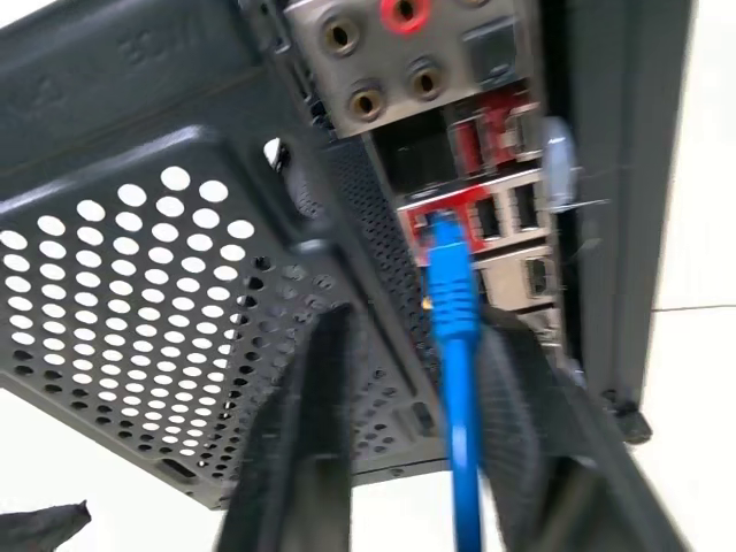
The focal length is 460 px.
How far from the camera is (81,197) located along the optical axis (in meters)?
0.090

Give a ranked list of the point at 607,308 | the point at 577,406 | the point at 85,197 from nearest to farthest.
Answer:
the point at 577,406, the point at 85,197, the point at 607,308

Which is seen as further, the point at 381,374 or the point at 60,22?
the point at 381,374

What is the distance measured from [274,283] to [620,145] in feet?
0.253

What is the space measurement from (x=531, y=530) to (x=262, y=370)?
87 millimetres

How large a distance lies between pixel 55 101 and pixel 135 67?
1.6 cm

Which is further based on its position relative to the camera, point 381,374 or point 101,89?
point 381,374

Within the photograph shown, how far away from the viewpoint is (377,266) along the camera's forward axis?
0.359 ft

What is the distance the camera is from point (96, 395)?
0.442 ft

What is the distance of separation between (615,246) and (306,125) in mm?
71

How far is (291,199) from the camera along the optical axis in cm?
9.5

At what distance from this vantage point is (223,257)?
0.335ft

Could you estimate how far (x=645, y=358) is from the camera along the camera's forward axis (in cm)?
12.7

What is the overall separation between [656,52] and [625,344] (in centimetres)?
7.8

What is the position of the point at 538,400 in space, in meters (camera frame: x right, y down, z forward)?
(0.025, 0.018, 0.065)

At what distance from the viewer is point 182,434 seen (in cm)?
15.3

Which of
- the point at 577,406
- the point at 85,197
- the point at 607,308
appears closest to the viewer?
the point at 577,406

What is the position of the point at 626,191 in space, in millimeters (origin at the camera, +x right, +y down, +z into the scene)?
(52, -17, 90)

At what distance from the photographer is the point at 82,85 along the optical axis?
7.4 cm

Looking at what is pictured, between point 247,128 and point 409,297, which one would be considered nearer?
point 247,128

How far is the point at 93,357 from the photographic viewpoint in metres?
0.124

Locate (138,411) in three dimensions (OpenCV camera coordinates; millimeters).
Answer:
(-71, 42, 142)
